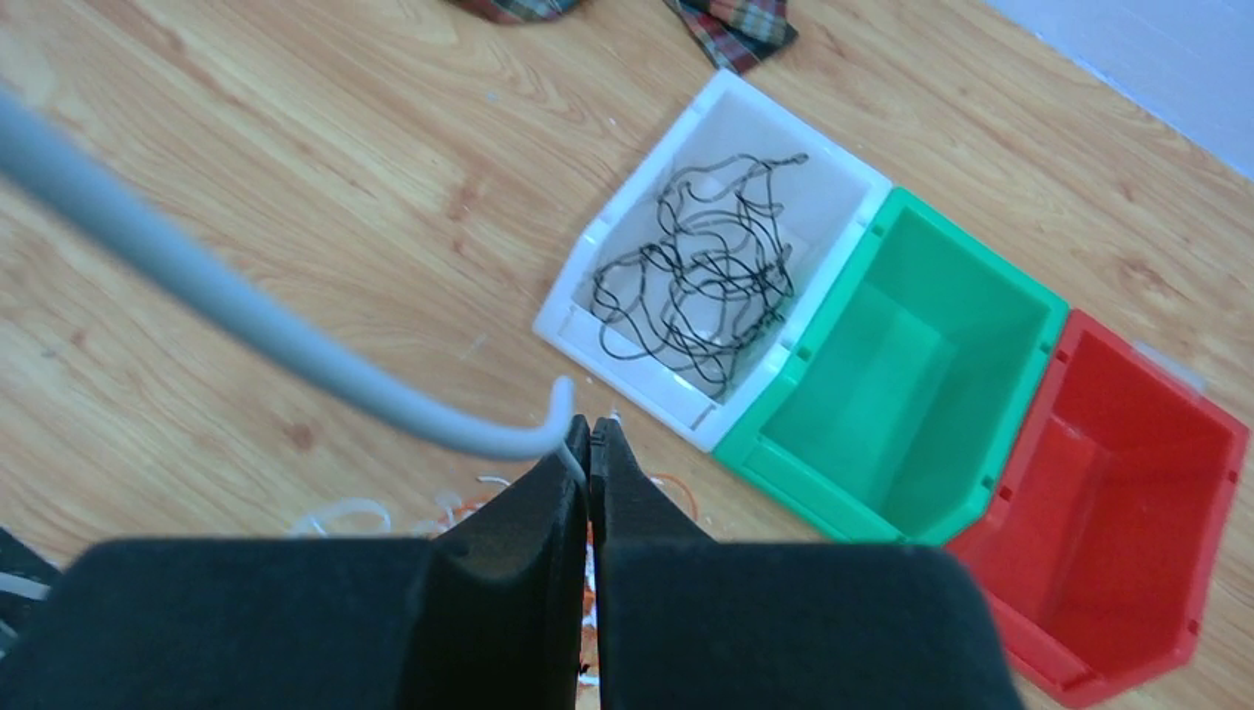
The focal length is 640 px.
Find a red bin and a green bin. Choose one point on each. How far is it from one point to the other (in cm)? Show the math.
Red bin: at (1090, 565), depth: about 37.6 cm
Green bin: at (873, 437), depth: about 39.6 cm
Gap across the image: about 14.3 cm
Depth gap = 39.6 - 37.6 = 2.0 cm
Distance = sqrt(gap across the image^2 + depth gap^2) = sqrt(14.3^2 + 2.0^2) = 14.4 cm
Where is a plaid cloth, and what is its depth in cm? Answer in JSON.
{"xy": [743, 30], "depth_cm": 46.1}
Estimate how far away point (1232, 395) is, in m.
0.452
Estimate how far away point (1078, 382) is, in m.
0.385
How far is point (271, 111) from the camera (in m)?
0.398
